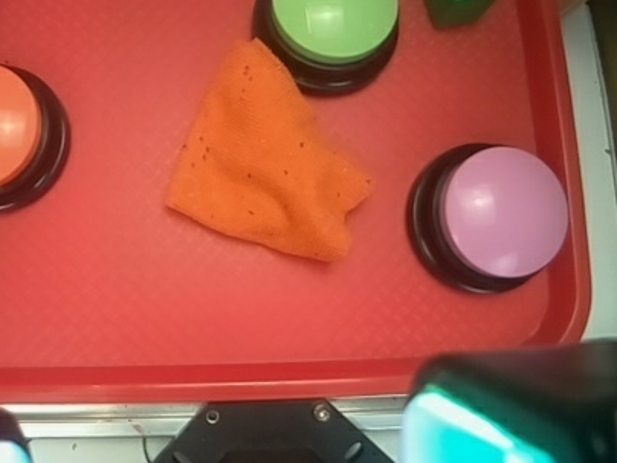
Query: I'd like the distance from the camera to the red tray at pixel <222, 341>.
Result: 27.8 cm.
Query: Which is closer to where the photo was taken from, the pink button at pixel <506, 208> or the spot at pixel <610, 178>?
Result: The pink button at pixel <506, 208>.
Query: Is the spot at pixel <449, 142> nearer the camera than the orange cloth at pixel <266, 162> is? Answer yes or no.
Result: No.
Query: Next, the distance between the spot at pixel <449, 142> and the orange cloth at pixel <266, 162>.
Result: 11.6 cm.
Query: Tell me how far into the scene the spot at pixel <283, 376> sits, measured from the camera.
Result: 26.8 cm.
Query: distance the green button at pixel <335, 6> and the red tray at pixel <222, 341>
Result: 19.4 cm.
